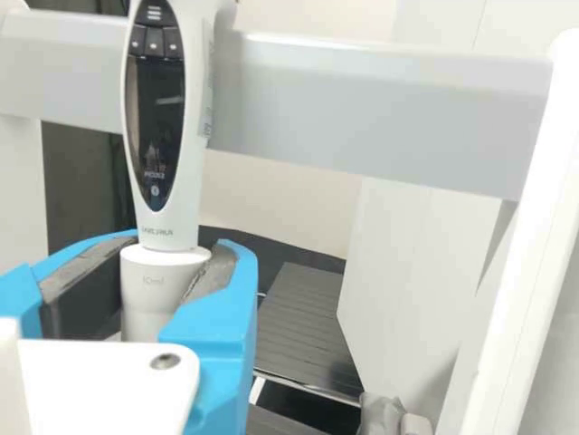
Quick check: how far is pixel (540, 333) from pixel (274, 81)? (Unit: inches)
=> 5.6 inches.
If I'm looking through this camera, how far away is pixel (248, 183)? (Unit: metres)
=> 1.006 metres.
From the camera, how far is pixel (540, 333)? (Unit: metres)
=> 0.148 metres.
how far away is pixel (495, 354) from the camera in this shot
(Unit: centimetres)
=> 15.4 centimetres.
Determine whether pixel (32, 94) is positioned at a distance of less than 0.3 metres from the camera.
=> Yes.
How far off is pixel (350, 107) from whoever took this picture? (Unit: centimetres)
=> 15.8 centimetres.
